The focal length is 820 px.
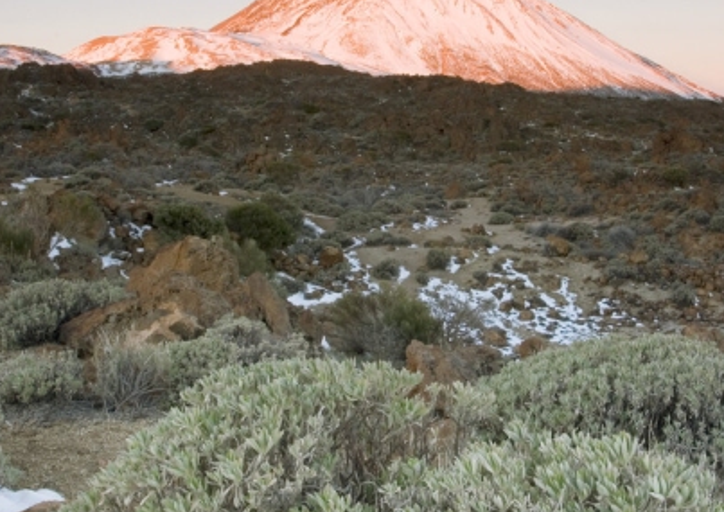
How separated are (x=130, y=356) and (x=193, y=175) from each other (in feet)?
53.4

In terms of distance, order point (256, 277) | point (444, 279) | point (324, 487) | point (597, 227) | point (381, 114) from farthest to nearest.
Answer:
point (381, 114), point (597, 227), point (444, 279), point (256, 277), point (324, 487)

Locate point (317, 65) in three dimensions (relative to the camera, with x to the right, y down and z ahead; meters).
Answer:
(-2.42, -10.28, 43.74)

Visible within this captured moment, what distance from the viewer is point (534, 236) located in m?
15.1

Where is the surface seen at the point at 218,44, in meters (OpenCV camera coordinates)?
(-9.66, -14.27, 54.64)

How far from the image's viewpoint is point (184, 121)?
2934 cm

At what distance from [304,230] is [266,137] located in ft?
43.2

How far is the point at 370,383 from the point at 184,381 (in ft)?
9.01

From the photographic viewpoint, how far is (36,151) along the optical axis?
21997mm

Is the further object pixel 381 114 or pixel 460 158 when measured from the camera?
pixel 381 114

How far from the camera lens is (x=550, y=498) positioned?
5.40 feet

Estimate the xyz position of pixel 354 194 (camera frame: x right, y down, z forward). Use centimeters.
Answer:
(-16, -142, 1888)

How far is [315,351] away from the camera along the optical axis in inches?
263

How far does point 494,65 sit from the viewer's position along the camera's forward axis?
62.7 m

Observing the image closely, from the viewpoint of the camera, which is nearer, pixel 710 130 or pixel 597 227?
pixel 597 227

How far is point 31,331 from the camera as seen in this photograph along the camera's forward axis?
586 centimetres

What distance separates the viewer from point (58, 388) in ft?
14.6

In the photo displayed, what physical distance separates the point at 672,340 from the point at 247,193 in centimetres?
1493

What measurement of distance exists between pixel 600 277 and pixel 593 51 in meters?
70.2

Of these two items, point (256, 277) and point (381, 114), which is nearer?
point (256, 277)

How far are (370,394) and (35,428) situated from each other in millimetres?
2488

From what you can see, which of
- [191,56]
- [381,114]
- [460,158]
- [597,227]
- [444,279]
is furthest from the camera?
[191,56]

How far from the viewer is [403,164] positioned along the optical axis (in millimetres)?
24092
